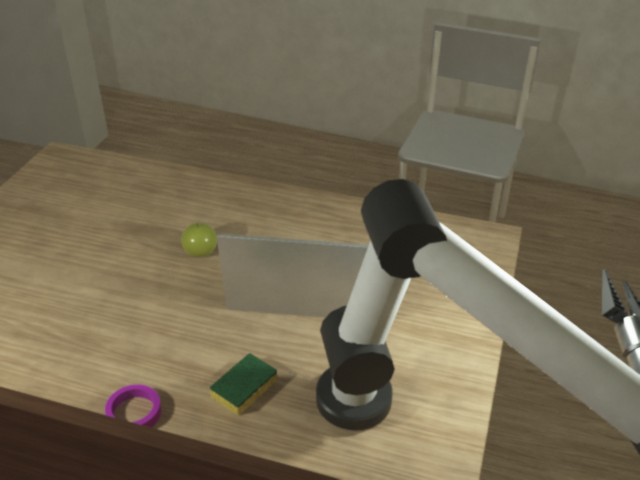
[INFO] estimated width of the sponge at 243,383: 8 cm.
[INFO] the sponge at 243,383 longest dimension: 11 cm.
